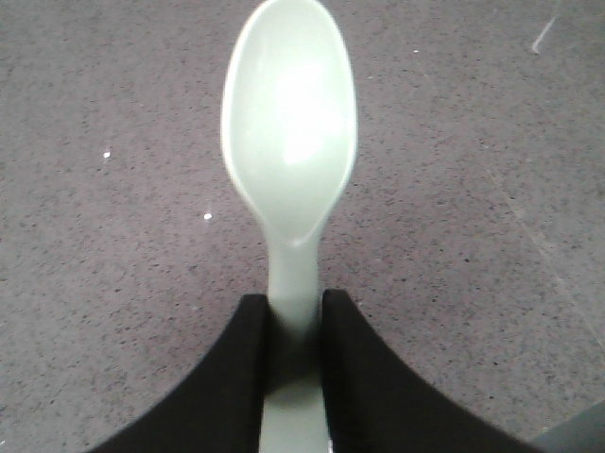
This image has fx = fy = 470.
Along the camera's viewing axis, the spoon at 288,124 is 0.107 m out.
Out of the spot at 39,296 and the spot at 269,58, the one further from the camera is the spot at 39,296.
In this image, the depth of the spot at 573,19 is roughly 0.496 m.
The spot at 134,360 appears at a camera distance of 0.370 m.
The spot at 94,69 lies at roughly 0.476 m from the camera.
